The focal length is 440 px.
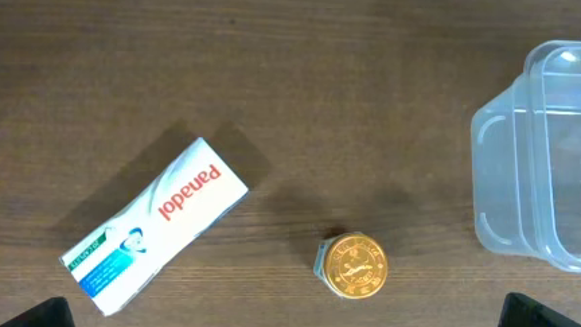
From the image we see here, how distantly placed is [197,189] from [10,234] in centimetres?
14.2

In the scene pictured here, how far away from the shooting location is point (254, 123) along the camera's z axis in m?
0.336

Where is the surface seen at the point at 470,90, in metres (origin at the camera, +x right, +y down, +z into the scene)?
(0.145, -0.059, 0.353)

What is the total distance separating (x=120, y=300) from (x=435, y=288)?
0.719 ft

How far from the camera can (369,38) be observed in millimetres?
356

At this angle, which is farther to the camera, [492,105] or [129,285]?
[492,105]

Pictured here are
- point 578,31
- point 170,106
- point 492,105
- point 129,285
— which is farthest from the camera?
point 578,31

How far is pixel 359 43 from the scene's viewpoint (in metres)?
0.355

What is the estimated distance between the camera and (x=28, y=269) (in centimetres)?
30.5

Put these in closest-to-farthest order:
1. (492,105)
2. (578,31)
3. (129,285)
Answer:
1. (129,285)
2. (492,105)
3. (578,31)

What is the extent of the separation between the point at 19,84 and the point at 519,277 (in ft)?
1.332

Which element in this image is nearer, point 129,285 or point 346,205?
point 129,285

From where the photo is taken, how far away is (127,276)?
0.909ft

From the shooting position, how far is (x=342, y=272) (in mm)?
268

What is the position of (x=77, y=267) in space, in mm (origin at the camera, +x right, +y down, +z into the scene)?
(-136, 66, 277)

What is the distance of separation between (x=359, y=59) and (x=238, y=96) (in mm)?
101

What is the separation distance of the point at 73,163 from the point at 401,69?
263 mm

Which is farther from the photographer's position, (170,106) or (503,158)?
(170,106)

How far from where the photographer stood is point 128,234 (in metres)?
0.281

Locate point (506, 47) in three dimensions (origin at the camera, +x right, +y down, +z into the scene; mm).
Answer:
(180, -96, 362)

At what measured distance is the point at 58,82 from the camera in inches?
13.07

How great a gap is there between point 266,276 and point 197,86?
15.3 cm

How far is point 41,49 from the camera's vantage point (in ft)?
1.104
